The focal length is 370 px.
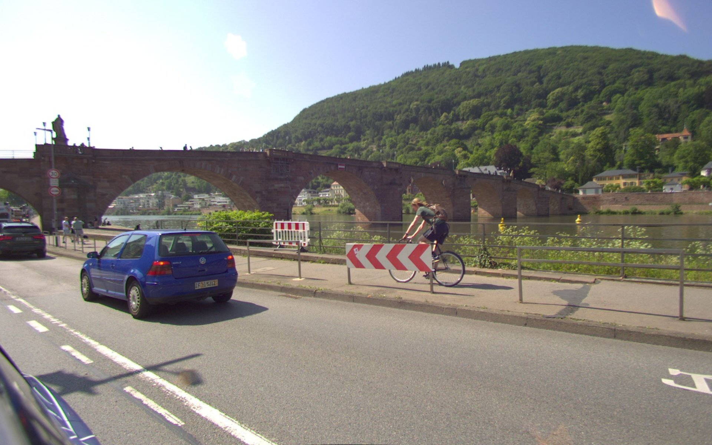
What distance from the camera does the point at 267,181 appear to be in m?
59.6

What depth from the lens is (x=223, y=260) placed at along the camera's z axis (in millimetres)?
6228

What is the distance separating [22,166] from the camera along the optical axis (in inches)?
1591

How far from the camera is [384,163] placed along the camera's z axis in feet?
252

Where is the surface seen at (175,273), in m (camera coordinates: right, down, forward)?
(-2.69, 0.79, 5.71)

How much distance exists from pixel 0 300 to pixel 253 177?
51.4 meters

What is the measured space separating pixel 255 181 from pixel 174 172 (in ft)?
38.4

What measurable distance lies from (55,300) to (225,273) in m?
4.90

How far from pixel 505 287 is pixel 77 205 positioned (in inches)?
1890

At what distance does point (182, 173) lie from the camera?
5468 cm

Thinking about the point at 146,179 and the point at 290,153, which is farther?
the point at 290,153

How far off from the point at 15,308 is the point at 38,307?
378 millimetres

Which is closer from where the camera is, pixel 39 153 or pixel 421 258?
pixel 421 258

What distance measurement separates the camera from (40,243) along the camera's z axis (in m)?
17.0

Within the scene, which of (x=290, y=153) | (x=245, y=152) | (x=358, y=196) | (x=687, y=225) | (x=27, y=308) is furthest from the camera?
(x=358, y=196)

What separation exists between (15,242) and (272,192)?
43773 mm

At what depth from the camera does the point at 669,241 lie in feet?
22.4

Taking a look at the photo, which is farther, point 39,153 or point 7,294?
point 39,153

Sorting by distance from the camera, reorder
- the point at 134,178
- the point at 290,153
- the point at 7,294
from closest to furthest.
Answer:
1. the point at 7,294
2. the point at 134,178
3. the point at 290,153

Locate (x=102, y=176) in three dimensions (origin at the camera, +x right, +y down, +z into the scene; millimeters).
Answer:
(-30078, -5277, 44815)

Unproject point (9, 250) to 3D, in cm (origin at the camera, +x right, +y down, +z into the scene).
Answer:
(-1497, 124, 1624)

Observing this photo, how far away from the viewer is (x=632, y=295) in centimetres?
623

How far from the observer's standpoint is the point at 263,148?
68.1m
